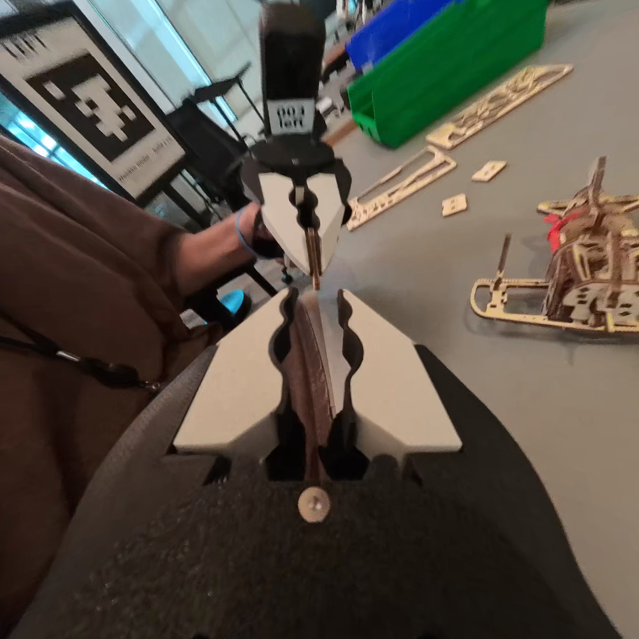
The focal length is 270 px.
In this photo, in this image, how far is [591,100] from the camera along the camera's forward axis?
29.9 cm

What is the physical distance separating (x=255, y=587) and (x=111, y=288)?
1.126ft

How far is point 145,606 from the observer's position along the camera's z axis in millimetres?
39

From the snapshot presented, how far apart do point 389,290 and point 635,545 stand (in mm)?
227

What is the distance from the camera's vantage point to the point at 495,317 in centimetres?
18.7

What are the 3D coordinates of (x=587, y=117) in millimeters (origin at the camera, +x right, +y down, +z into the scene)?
(286, -216, 287)

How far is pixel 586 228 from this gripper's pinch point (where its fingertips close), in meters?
0.188

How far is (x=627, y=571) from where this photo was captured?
11.3 cm

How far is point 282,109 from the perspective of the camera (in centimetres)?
22.4

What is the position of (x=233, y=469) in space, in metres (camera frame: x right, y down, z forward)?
(-0.019, 0.033, 0.059)

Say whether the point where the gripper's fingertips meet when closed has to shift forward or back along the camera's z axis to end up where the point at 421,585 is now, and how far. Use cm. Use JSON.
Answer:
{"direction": "back", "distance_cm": 11.2}

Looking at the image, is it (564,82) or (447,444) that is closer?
(447,444)

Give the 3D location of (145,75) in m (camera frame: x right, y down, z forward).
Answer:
(-2.554, -3.596, 3.944)

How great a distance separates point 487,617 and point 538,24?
0.699 meters

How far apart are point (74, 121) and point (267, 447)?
74.4 centimetres

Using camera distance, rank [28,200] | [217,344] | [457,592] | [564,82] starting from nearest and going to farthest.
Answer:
[457,592]
[217,344]
[28,200]
[564,82]

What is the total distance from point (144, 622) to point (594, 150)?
41.2cm

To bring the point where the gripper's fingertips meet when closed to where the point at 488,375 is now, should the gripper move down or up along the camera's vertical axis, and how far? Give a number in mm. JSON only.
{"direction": "down", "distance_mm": 55}

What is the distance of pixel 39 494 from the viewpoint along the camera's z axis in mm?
181

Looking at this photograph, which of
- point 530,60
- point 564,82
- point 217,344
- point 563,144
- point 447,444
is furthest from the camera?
point 530,60

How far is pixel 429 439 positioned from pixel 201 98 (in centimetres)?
204.6

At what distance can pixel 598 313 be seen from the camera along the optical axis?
14.7cm

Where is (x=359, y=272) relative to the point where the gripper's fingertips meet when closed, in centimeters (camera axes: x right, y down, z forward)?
(5.2, -4.5, 18.9)

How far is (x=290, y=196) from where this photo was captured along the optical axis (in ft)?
0.693

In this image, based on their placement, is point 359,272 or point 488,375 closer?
point 488,375

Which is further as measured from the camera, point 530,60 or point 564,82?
point 530,60

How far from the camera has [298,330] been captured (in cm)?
33.5
